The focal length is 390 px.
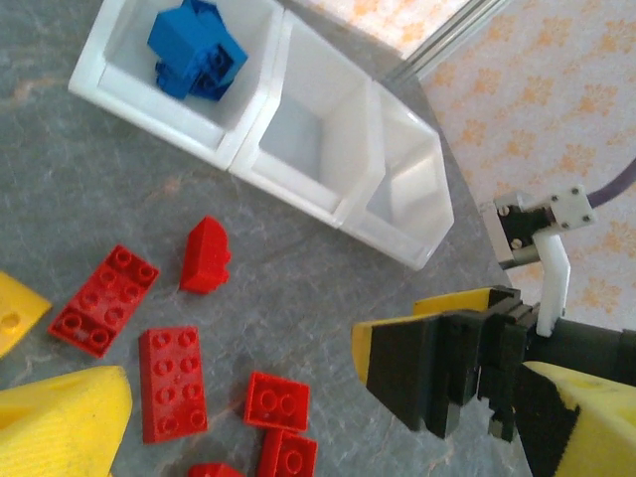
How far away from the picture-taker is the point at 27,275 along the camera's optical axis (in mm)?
223

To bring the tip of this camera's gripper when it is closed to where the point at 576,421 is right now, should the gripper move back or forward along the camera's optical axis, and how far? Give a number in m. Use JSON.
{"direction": "back", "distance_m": 0.026}

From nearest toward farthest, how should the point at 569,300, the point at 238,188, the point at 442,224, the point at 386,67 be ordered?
the point at 238,188 → the point at 442,224 → the point at 569,300 → the point at 386,67

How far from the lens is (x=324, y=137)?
1.524 feet

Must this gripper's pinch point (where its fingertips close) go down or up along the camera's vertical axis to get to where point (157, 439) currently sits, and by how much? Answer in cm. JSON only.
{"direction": "down", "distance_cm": 7.6}

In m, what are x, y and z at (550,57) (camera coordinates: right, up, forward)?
(0.401, 0.308, 0.655)

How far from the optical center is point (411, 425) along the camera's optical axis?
195 millimetres

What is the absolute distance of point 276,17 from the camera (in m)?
0.36

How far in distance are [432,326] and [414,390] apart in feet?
0.11

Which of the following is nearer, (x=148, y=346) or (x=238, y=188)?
(x=148, y=346)

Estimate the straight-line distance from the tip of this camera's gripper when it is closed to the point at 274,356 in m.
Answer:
0.22

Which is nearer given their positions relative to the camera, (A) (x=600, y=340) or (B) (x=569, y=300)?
(A) (x=600, y=340)

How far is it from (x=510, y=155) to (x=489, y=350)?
0.61m

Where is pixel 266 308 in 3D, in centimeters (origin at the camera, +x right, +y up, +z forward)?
(-3.8, -5.6, 31.9)

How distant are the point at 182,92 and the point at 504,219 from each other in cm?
27.8

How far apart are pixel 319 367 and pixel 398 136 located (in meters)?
0.31

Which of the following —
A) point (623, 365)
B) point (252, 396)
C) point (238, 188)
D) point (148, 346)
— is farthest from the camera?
point (238, 188)

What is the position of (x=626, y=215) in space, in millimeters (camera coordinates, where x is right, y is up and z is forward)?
(467, 36, 577)

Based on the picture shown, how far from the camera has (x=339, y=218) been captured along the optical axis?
371 mm

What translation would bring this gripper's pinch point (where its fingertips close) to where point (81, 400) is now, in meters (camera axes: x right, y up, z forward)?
(-0.049, 0.001, -0.013)

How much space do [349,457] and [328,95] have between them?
14.51 inches

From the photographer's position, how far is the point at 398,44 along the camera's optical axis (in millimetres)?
780

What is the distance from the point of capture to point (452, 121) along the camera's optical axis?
78.4 cm

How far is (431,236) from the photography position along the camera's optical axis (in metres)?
0.43

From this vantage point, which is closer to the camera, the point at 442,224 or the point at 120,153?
the point at 120,153

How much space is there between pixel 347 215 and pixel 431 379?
20.3 centimetres

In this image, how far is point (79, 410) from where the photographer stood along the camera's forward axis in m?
0.08
